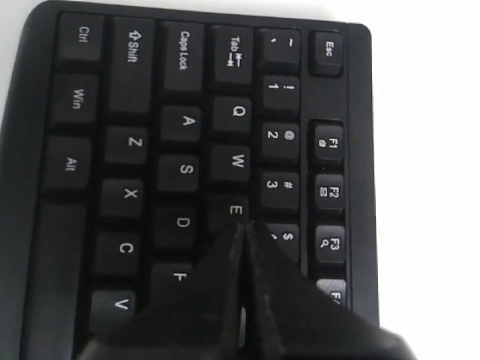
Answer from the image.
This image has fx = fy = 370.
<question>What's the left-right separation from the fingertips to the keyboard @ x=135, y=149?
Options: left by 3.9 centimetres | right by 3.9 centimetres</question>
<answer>left by 3.9 centimetres</answer>
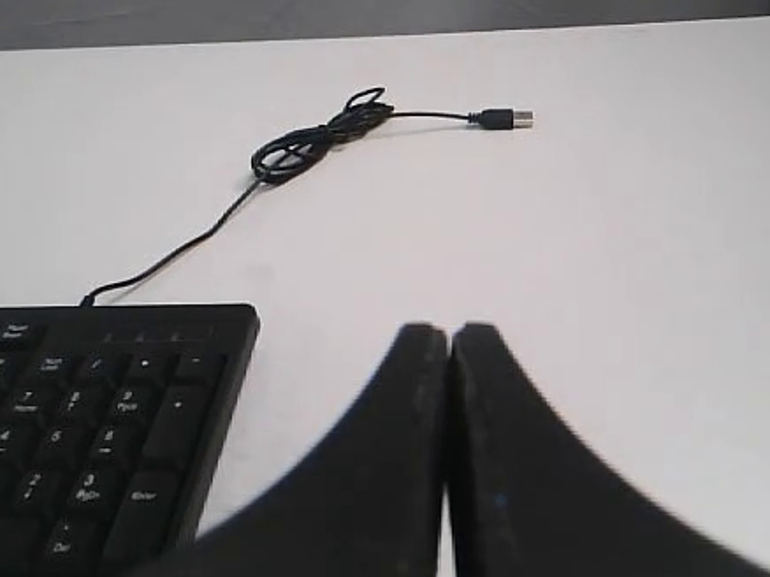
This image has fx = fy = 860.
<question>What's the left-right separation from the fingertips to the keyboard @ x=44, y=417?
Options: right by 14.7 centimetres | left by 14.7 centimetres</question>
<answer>left by 14.7 centimetres</answer>
